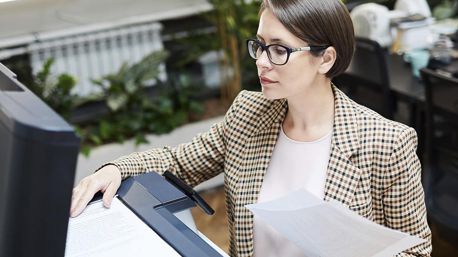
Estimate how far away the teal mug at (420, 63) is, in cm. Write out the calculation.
Edges: (419, 49), (419, 78)
True size ~ 15.8 cm
Apparent size = 78 - 49 = 29 px
Focal length ~ 550 px
Depth = focal length * true size / apparent size = 550 * 15.8 / 29 = 299.7 cm
